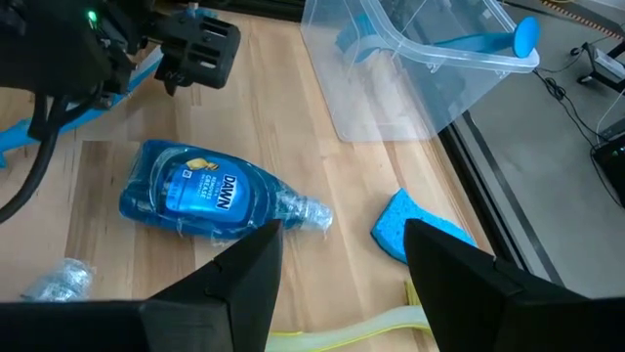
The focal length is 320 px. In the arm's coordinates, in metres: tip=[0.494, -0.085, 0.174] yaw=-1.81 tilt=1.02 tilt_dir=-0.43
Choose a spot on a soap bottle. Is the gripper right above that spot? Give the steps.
Soap bottle: at (196, 192)
Going straight down, the gripper lands at: (268, 329)
Error right in the image: about -0.071 m
Error up in the image: about 0.084 m
Image right, in the arm's axes = (cos(yaw), sin(yaw)) = (cos(-1.81), sin(-1.81)) = (-0.237, -0.972)
Image up, in the arm's axes = (-sin(yaw), cos(yaw)) = (0.972, -0.237)
Move = error right * image right + error up * image up = -0.071 * (-0.237, -0.972) + 0.084 * (0.972, -0.237) = (0.098, 0.049) m
New position = tip + move = (0.494, -0.085) + (0.098, 0.049) = (0.592, -0.036) m
Length of the move = sqrt(0.098^2 + 0.049^2) = 0.110 m
Lined up (within 0.02 m)? 0.110 >= 0.02, so no
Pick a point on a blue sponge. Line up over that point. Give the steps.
Blue sponge: at (402, 210)
Going straight down, the gripper lands at: (268, 329)
Error right in the image: about 0.127 m
Error up in the image: about 0.116 m
Image right, in the arm's axes = (cos(yaw), sin(yaw)) = (cos(-1.81), sin(-1.81)) = (-0.237, -0.972)
Image up, in the arm's axes = (-sin(yaw), cos(yaw)) = (0.972, -0.237)
Move = error right * image right + error up * image up = 0.127 * (-0.237, -0.972) + 0.116 * (0.972, -0.237) = (0.083, -0.151) m
New position = tip + move = (0.494, -0.085) + (0.083, -0.151) = (0.577, -0.236) m
Length of the move = sqrt(0.083^2 + (-0.151)^2) = 0.172 m
Lined up before moving (within 0.02 m)? 0.172 >= 0.02, so no
